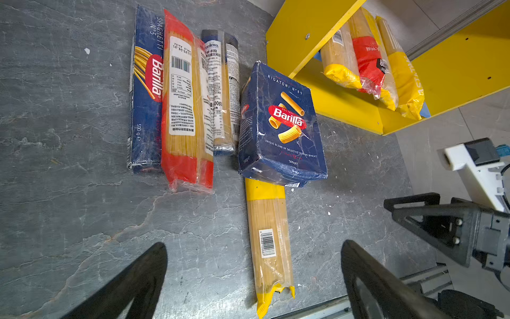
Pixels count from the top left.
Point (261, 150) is 0.096 m above the work surface.
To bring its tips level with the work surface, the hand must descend 0.211 m.
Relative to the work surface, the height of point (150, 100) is 0.041 m.
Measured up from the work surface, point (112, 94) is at 0.000 m.
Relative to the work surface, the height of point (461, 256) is 0.210 m.
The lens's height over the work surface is 0.305 m.
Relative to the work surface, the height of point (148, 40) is 0.039 m.
